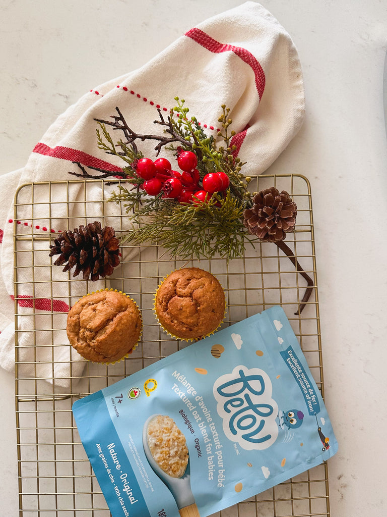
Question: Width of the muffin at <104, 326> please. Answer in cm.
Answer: Looks like 7.0 cm.

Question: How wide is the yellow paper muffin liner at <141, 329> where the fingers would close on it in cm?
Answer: The yellow paper muffin liner at <141, 329>: about 7.0 cm.

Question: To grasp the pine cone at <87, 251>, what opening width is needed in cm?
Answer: 5.3 cm wide.

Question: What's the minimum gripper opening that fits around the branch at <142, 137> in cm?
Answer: 4.4 cm

